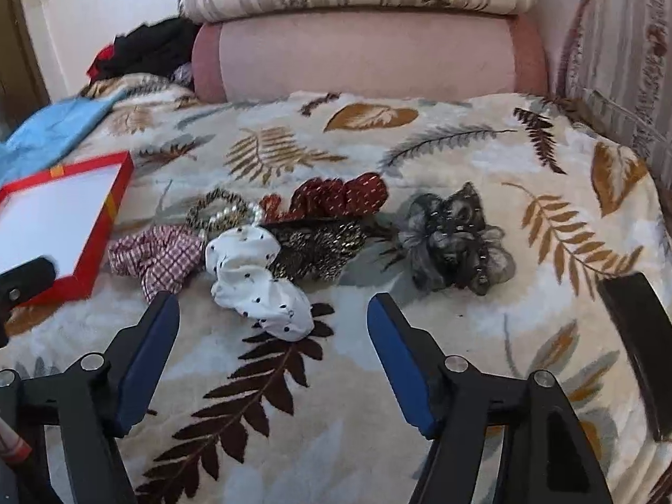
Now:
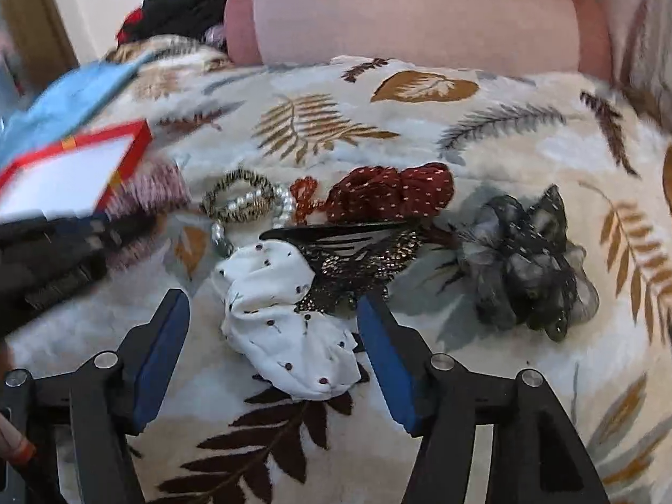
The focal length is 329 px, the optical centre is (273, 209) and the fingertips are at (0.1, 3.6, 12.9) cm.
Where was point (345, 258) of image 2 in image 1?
[306, 235]
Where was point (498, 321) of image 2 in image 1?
[430, 285]
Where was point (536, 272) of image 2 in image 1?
[452, 241]
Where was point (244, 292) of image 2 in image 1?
[229, 254]
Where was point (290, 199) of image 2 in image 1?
[260, 211]
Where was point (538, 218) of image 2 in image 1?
[454, 205]
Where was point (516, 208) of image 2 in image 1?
[438, 202]
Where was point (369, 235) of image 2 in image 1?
[323, 226]
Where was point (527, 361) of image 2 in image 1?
[461, 315]
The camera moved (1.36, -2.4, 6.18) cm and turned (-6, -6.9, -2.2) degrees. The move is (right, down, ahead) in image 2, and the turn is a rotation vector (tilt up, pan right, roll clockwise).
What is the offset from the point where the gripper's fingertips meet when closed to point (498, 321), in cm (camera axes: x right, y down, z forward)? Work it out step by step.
Same point in image 1: (430, 285)
Lens distortion: too large to triangulate
Estimated depth: about 14.1 cm
Right of the camera: about 12.3 cm
Down from the camera: about 6.1 cm
From the fingertips = (right, down, depth) - fingertips = (12.3, 6.1, 14.1) - (0.1, 3.6, 12.9) = (12.2, 2.5, 1.2) cm
Would the fingertips close on that exact spot? no
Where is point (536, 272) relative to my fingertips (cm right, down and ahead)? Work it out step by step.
Same point in image 1: (452, 241)
Lens distortion: too large to triangulate
Estimated depth: about 12.4 cm
Right of the camera: about 13.3 cm
Down from the camera: about 3.1 cm
From the fingertips = (right, down, depth) - fingertips = (13.3, 3.1, 12.4) - (0.1, 3.6, 12.9) = (13.2, -0.5, -0.5) cm
Would the fingertips close on that exact spot? no
